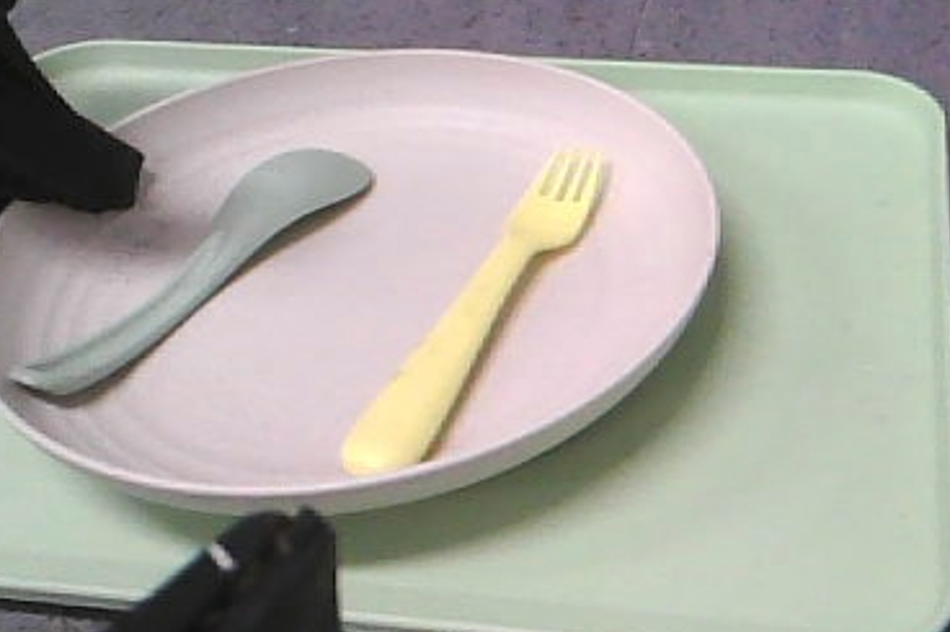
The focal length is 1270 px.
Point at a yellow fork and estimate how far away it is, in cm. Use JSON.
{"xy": [478, 316], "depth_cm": 39.4}
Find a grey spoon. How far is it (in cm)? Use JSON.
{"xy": [202, 264], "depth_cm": 42.5}
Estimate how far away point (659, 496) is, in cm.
34.5
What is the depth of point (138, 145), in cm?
44.3
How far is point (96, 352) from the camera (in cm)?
39.6
